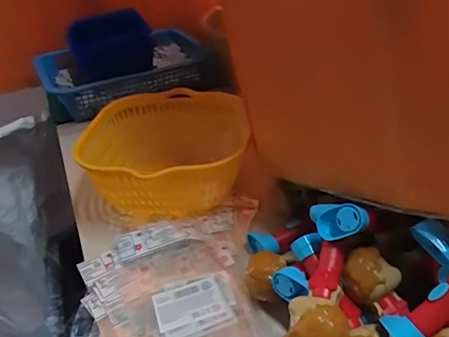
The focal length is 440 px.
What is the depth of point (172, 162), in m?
0.490
